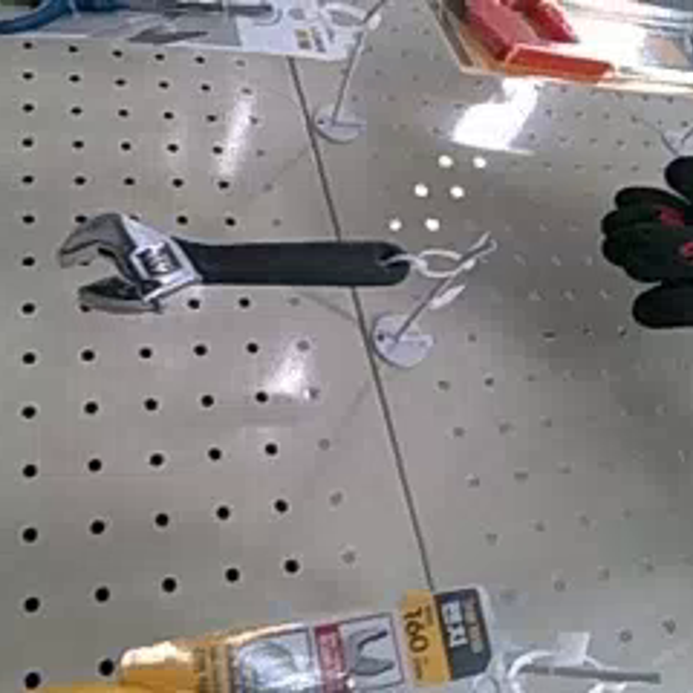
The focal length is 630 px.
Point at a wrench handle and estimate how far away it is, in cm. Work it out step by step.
Location: (319, 264)
Edges: (191, 262), (408, 265)
Size in pixels = √((408 - 191)² + (265 - 262)²) = 217 px
Physical size ≈ 9.7 cm
Depth = focal length × physical size / size in pixels = 630 × 9.7 / 217 = 28.2 cm
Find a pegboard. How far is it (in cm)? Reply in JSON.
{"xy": [645, 503], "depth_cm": 35.5}
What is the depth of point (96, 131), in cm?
38.8
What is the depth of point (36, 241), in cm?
34.1
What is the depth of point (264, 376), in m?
0.336
